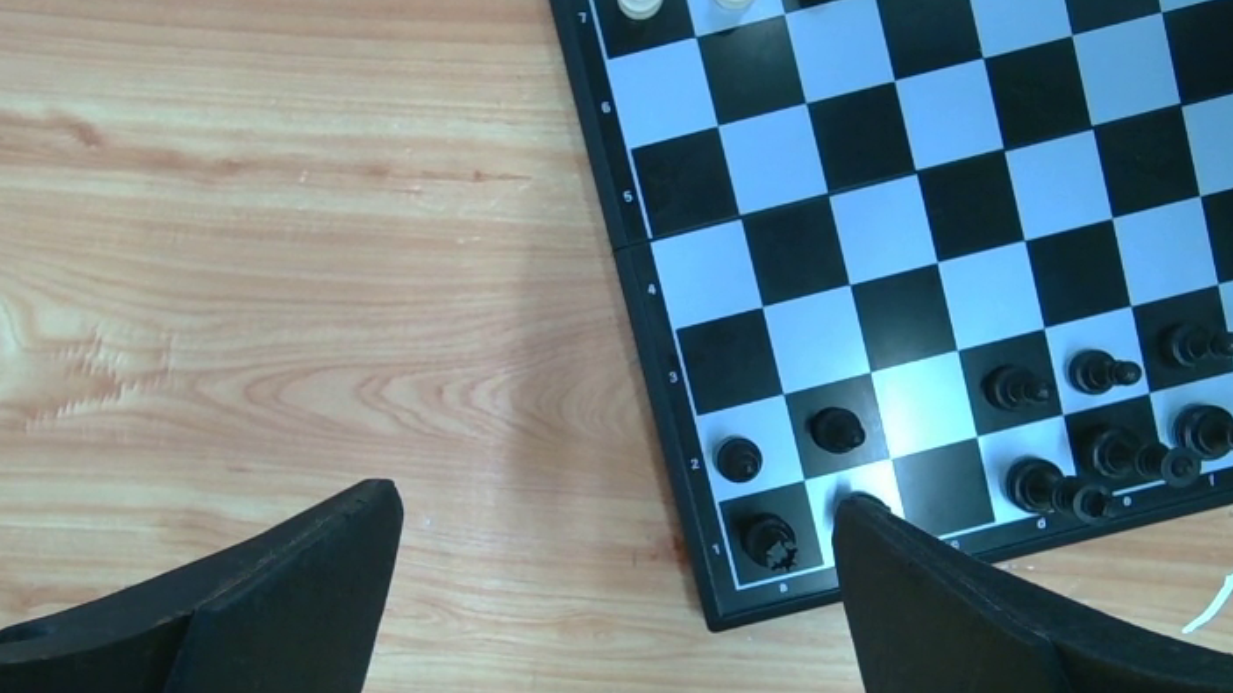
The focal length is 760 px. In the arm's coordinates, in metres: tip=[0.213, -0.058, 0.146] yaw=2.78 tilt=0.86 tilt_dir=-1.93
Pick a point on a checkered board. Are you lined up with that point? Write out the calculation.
Checkered board: pixel (946, 181)
Spot straight below the gripper: (619, 457)
Gap right in the picture ≈ 0.112 m
Gap up in the picture ≈ 0.100 m
Picture right, in the arm's axes = (cos(yaw), sin(yaw)) = (cos(2.78), sin(2.78)) = (-0.935, 0.354)
Picture up, in the arm's axes = (-sin(yaw), cos(yaw)) = (-0.354, -0.935)
Move = gap right × picture right + gap up × picture up = 0.112 × (-0.935, 0.354) + 0.100 × (-0.354, -0.935) = (-0.140, -0.054) m
Goal = tip + move = (0.213, -0.058) + (-0.140, -0.054) = (0.073, -0.112) m
Distance to move = √((-0.140)² + (-0.054)²) = 0.150 m
Lined up (within 0.02 m)? 0.150 ≥ 0.02, so no
